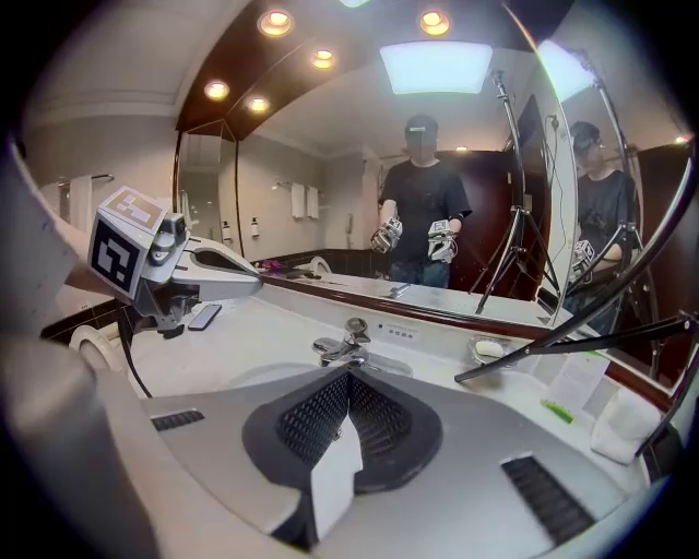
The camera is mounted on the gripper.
Camera distance of the point at (480,234)?
About 1.23 metres
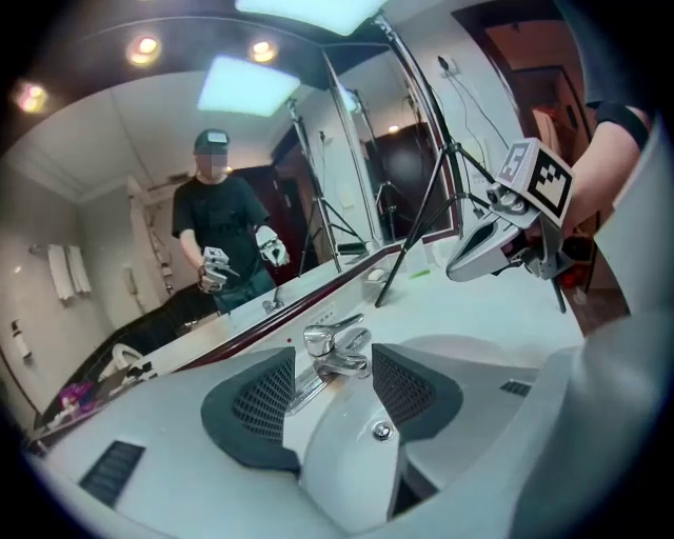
Camera distance of the point at (341,366)?
About 0.25 metres
